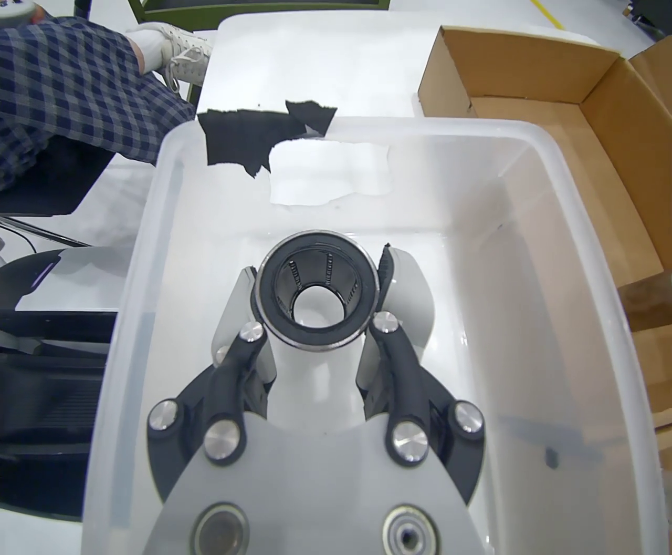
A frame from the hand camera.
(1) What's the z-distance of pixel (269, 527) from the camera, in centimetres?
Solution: It's roughly 4.4 centimetres from the lens.
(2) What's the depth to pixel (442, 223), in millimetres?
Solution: It's 201 millimetres away.
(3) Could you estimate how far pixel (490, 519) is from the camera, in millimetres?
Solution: That's 140 millimetres.
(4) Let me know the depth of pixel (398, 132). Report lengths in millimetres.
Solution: Around 125 millimetres.
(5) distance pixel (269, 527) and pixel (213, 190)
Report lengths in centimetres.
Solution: Roughly 16.2 centimetres in a straight line.
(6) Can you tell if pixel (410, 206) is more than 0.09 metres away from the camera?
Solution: yes
